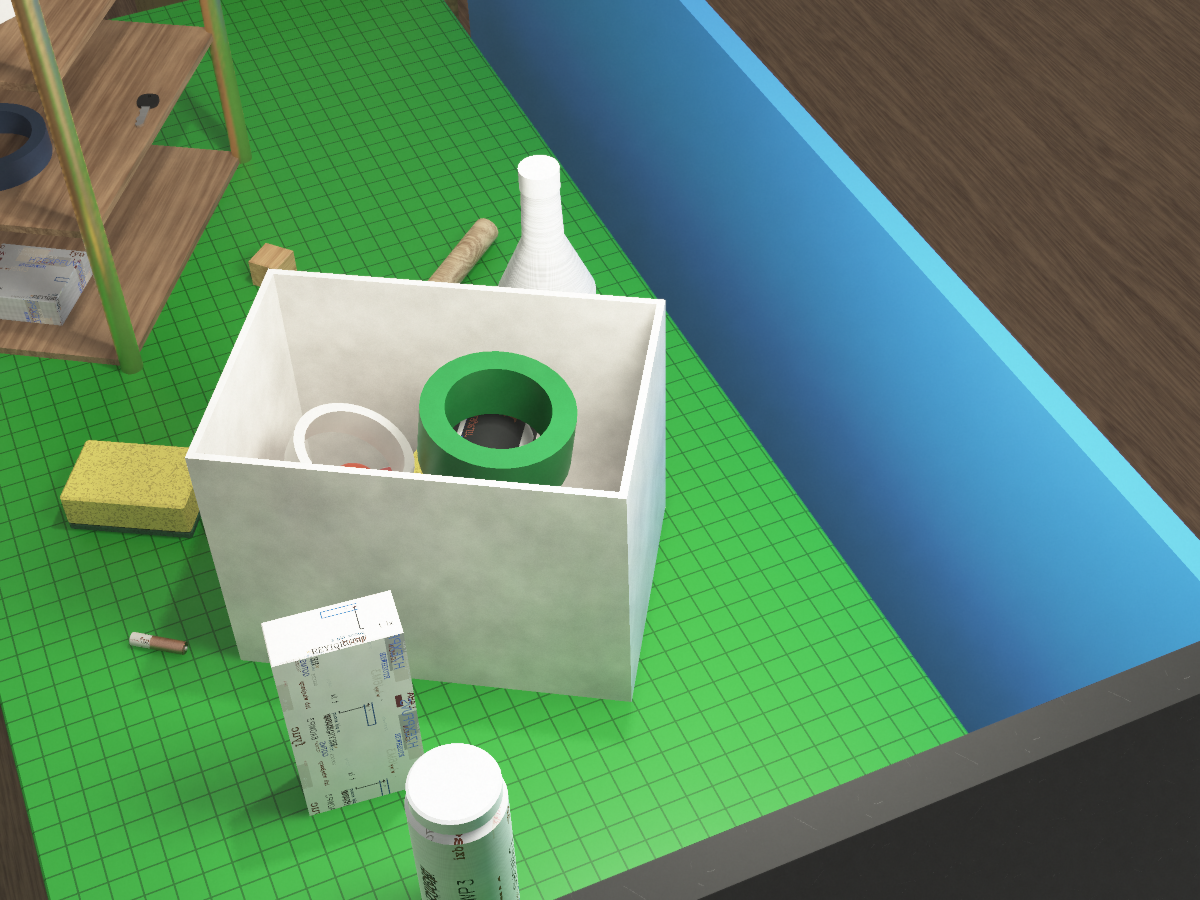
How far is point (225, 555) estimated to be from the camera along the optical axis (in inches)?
49.60

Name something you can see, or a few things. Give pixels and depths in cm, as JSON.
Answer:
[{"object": "battery", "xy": [158, 643], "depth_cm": 134.9}, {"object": "block", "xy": [270, 260], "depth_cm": 163.7}]

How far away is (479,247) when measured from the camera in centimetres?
165.9

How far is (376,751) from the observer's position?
122.0cm

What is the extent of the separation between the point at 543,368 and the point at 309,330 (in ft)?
0.675

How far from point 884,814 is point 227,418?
2.457 ft

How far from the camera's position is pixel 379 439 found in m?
1.325

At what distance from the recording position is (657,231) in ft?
5.888

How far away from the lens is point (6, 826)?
216.9 cm

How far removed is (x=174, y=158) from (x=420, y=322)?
1.893 ft

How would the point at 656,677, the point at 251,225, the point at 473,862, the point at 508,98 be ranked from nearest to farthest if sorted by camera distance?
the point at 473,862, the point at 656,677, the point at 251,225, the point at 508,98

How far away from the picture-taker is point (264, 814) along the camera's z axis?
1.251 metres

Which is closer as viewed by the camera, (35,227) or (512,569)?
(512,569)

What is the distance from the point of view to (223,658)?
1.349m

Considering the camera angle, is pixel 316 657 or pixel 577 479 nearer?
pixel 316 657

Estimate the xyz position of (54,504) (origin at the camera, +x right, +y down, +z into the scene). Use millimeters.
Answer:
(-452, 45, 1468)

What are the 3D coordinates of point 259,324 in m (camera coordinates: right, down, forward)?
(-0.250, -0.092, 1.304)

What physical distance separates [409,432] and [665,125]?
445 millimetres
